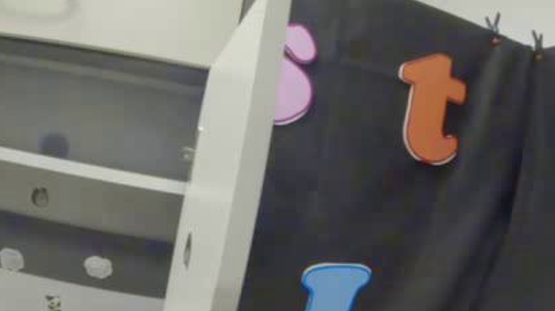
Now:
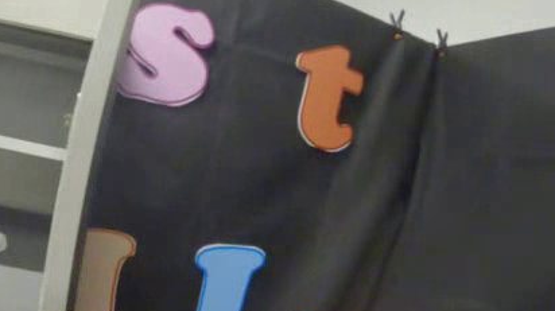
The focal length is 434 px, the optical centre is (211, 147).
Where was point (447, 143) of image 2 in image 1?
[548, 152]
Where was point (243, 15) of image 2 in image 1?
[343, 28]
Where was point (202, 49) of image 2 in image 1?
[306, 64]
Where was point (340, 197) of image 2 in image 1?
[444, 211]
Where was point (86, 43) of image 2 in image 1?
[200, 70]
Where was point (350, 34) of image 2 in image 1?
[450, 41]
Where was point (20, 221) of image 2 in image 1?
[126, 246]
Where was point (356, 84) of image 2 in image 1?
[459, 93]
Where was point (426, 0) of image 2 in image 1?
[519, 2]
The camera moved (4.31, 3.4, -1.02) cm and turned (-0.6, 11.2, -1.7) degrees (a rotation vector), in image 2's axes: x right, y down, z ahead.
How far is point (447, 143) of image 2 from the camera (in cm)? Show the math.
Match in image 1: (548, 152)
Lens distortion: too large to triangulate
Estimated depth ≈ 88.0 cm
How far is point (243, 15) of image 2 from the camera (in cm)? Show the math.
Match in image 1: (343, 28)
Lens distortion: too large to triangulate
Estimated depth ≈ 91.0 cm
